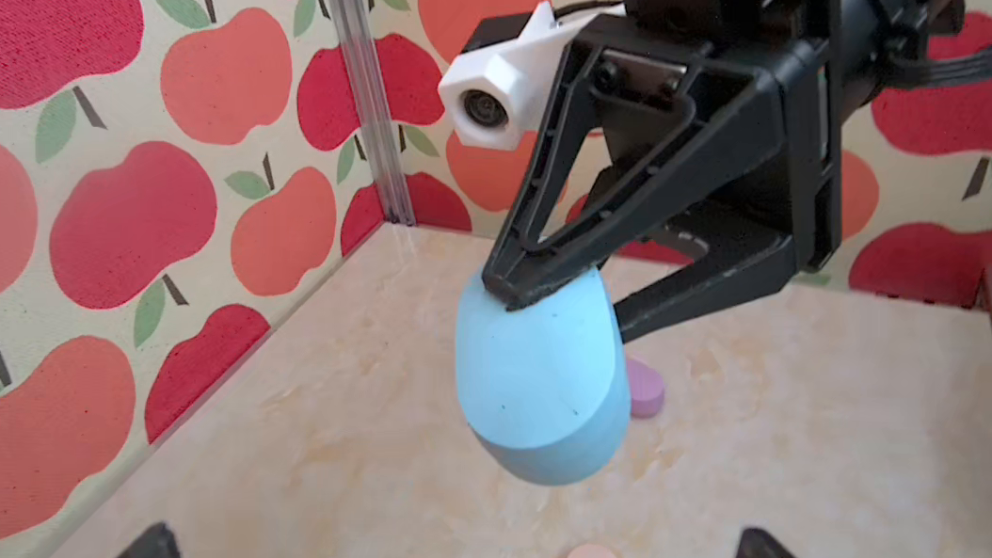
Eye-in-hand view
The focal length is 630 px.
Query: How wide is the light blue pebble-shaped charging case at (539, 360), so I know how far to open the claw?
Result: 3.8cm.
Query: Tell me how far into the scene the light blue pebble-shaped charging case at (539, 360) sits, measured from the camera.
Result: 13.8cm.
